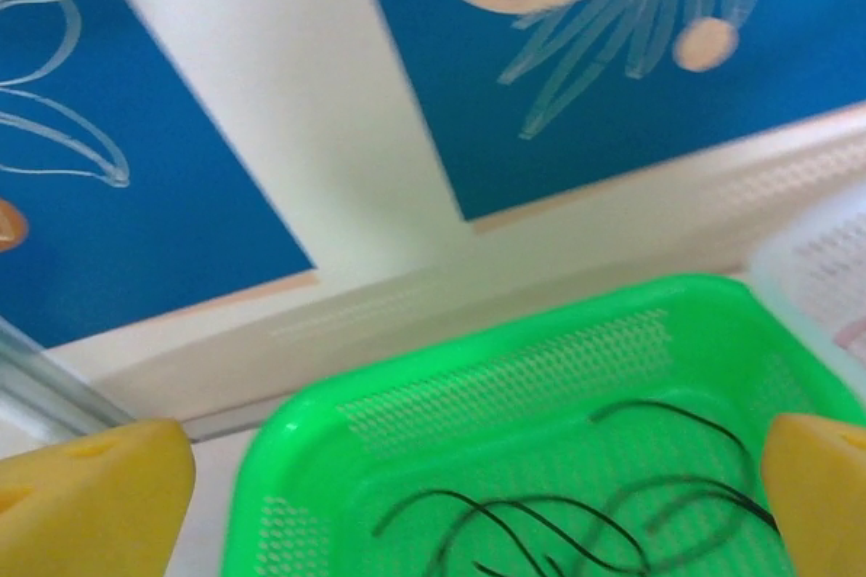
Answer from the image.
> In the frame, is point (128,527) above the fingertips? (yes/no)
No.
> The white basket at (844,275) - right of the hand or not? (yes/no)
Yes.
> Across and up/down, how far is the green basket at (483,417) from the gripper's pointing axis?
Right by 1.0 cm; down by 24.0 cm.
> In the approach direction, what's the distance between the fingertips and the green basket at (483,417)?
Approximately 26.1 cm.
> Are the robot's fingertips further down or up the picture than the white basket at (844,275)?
Down.
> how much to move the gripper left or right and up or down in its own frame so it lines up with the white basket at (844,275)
Right by 27.0 cm; down by 13.2 cm.
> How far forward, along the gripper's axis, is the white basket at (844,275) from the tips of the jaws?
Approximately 28.8 cm.
